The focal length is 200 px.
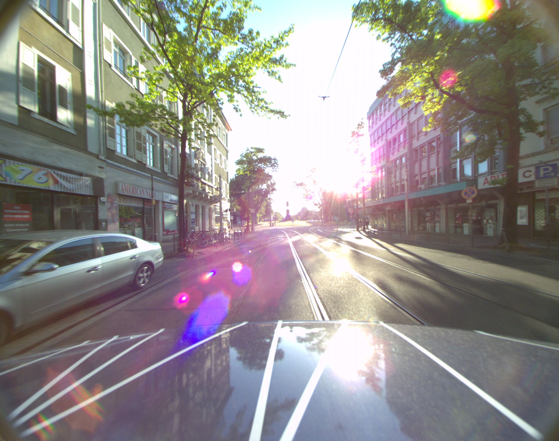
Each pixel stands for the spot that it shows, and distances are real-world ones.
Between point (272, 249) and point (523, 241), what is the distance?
507 inches

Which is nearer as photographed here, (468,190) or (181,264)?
(181,264)

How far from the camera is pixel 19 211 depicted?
630 centimetres

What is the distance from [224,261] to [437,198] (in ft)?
68.2

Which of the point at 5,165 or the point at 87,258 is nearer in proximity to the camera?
the point at 87,258

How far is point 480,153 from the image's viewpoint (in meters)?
9.94

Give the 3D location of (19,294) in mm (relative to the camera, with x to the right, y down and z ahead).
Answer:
(-3533, 967, 2659)

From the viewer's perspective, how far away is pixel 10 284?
258 centimetres

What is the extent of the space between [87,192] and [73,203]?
130cm

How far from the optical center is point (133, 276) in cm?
453

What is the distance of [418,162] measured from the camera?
2154 centimetres

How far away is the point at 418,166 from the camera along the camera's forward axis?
21.5 meters

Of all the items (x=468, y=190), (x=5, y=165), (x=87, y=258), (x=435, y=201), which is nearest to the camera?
(x=87, y=258)

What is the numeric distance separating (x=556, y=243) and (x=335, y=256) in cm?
1040

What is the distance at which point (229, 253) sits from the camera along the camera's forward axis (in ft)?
35.4

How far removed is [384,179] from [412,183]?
796cm

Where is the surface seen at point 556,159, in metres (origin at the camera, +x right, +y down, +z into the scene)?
(12.62, -2.89, 8.98)

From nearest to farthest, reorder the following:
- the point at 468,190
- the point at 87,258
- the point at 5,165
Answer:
the point at 87,258
the point at 5,165
the point at 468,190

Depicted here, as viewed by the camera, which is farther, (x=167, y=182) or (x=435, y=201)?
(x=435, y=201)

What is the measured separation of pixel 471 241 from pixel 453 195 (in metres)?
8.66

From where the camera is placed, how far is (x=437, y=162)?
18.7 metres

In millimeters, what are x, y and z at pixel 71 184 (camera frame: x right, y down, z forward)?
(-8168, -1514, 7666)

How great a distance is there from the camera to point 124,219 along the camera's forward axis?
11296 mm
